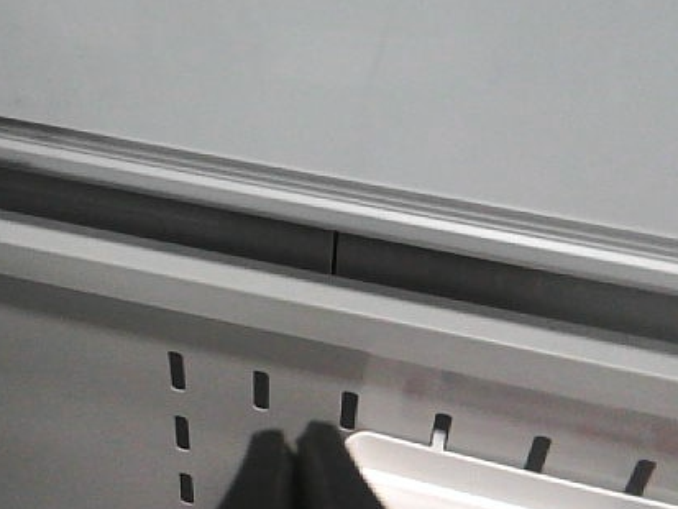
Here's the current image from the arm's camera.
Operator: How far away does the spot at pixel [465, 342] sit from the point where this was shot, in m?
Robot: 0.305
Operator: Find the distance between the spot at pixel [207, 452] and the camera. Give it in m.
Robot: 0.403
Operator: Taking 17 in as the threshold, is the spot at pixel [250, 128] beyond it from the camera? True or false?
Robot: false
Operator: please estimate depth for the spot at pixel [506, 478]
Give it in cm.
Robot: 35.8
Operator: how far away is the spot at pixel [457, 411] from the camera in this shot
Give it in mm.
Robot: 347
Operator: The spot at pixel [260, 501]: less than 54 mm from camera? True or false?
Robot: false
